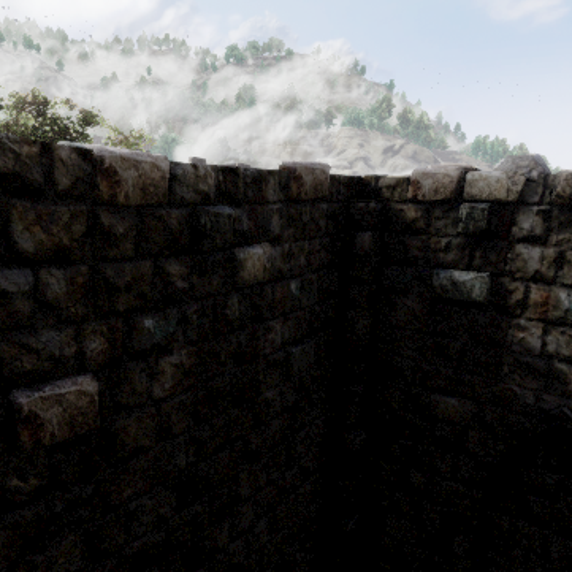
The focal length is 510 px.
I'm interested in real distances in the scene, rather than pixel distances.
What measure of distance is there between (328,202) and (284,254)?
114 centimetres

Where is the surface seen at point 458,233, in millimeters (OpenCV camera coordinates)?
(2144, -642, 6406)

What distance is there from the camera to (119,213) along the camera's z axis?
145 inches

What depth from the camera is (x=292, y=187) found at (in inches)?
215

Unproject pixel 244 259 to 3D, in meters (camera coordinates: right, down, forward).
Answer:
(-0.40, -0.25, 4.90)

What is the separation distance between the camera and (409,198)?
673 centimetres

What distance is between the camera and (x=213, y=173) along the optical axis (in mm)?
4438

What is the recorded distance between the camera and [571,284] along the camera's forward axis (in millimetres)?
5854

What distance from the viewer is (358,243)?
22.3 feet

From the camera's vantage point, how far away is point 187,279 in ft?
14.3

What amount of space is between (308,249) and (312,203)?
533 mm

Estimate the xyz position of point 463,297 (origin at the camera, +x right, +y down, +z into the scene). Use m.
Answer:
(2.22, 0.15, 6.40)

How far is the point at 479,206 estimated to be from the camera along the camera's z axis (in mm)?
6247

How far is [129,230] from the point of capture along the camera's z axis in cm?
377

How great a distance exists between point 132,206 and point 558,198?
15.2 feet
